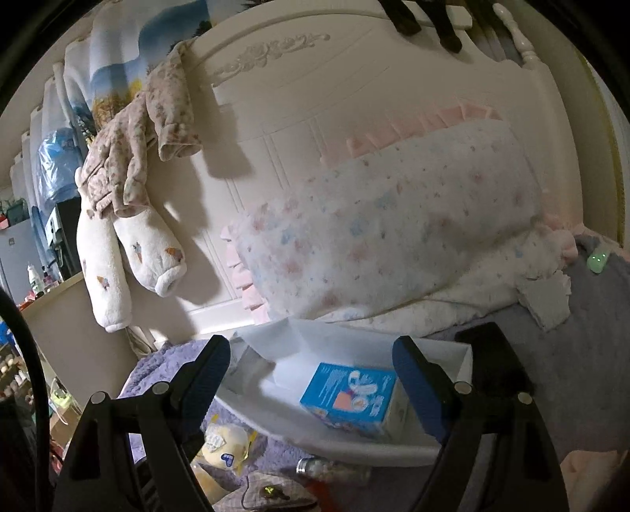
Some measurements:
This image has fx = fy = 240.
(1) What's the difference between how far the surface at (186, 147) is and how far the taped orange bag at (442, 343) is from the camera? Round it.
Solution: Can't see any taped orange bag
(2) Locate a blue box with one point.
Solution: (352, 396)
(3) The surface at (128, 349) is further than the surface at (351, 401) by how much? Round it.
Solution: ~0.42 m
